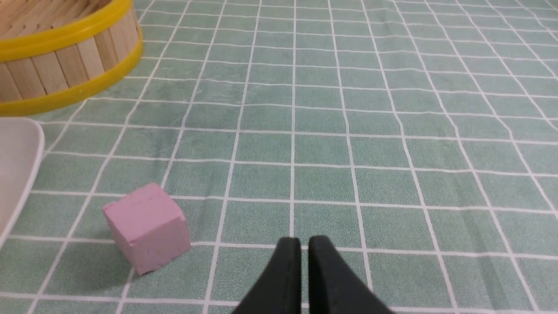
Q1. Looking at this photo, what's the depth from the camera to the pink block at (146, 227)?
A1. ~22.2 cm

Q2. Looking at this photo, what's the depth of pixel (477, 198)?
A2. ~29.7 cm

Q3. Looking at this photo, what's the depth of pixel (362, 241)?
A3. ~26.3 cm

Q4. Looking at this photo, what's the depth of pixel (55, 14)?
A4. ~44.3 cm

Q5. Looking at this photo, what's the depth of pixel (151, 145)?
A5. ~32.9 cm

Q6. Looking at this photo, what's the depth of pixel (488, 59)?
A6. ~46.0 cm

